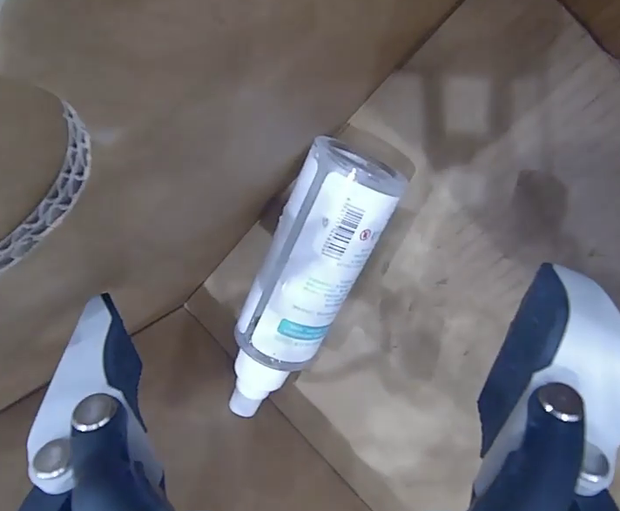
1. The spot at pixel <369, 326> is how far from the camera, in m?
roughly 0.204 meters
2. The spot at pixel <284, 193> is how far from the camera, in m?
roughly 0.191 meters
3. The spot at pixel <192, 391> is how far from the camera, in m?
roughly 0.204 meters
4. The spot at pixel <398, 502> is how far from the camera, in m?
roughly 0.223 meters
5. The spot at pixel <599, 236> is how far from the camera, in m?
roughly 0.155 meters
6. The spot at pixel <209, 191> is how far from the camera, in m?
roughly 0.131 meters
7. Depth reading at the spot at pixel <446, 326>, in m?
roughly 0.190 meters
